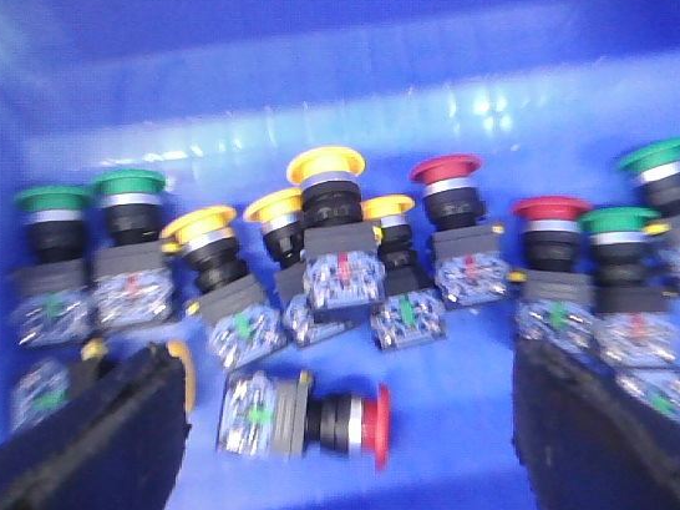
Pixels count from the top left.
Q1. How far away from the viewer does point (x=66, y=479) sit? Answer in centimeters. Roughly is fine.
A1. 7 cm

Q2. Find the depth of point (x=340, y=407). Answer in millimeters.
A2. 283 mm

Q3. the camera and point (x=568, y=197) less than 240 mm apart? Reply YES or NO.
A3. NO

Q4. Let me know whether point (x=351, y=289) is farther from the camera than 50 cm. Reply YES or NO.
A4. NO

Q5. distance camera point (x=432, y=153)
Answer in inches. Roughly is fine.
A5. 13 in

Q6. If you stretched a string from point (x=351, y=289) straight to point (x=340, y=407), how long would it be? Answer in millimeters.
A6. 57 mm

